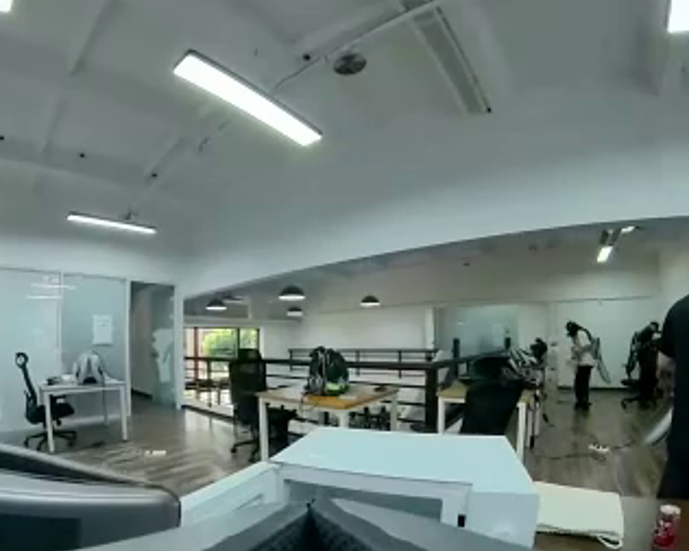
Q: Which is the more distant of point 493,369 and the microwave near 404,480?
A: Point 493,369.
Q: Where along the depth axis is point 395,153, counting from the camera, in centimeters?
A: Approx. 350 cm.
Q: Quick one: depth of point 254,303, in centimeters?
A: Approx. 548 cm.
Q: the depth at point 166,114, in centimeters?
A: Approx. 306 cm.
